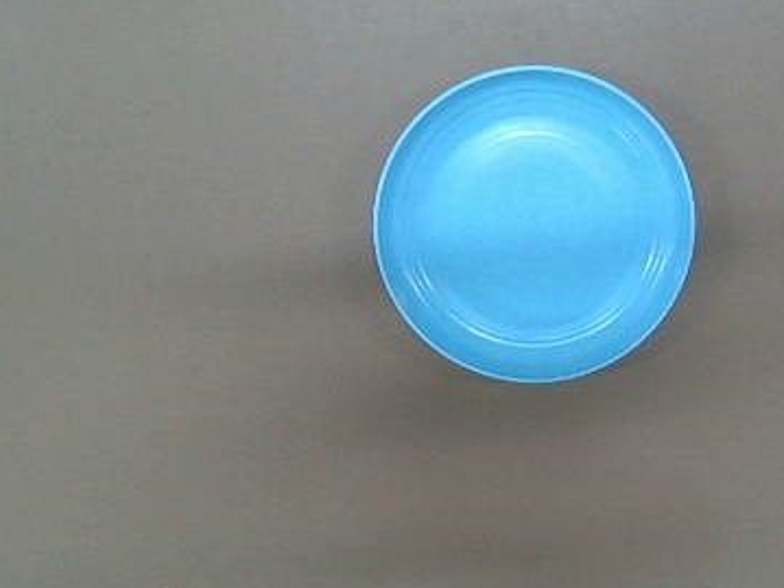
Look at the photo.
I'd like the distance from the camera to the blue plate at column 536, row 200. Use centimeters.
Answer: Approx. 53.3 cm.
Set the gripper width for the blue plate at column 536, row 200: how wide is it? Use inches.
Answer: Approx. 7.7 in.
